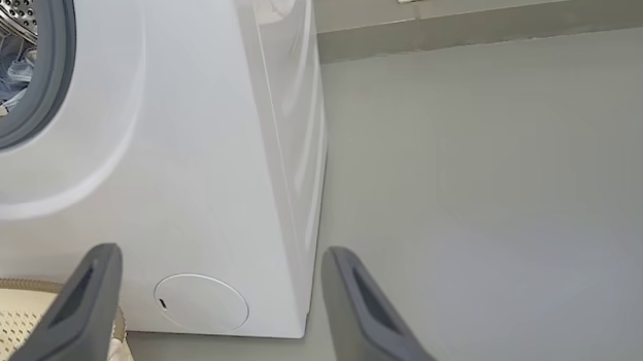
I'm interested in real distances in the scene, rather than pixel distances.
The Euclidean distance from the point at (36, 112) to the point at (147, 273) measures 191 mm.
The Euclidean distance from the point at (519, 152) to the point at (471, 31) measures 344 mm.
The Euclidean distance from the point at (127, 46) to the point at (552, 55) measures 837 mm.
Of the point at (498, 213) and the point at (147, 273), the camera is farther from the point at (498, 213).
Looking through the camera, the point at (36, 112) is about 391 mm away.
From the lens, the point at (519, 152) is about 779 mm away.
